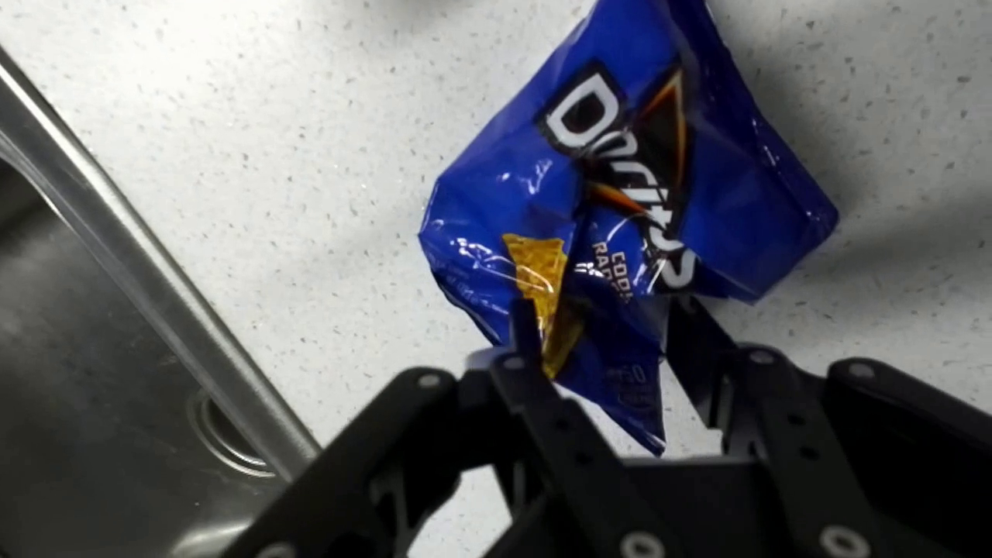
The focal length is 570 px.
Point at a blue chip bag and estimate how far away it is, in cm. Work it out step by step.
Location: (628, 194)
Edges: (508, 103), (760, 297)
Apparent size = √((760 − 508)² + (297 − 103)²) = 318 px
Real size ≈ 9.9 cm
Distance from the camera = focal length × real size ÷ apparent size = 570 × 9.9 ÷ 318 = 17.7 cm
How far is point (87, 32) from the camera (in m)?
0.237
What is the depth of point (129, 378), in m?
0.550
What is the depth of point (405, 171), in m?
0.234
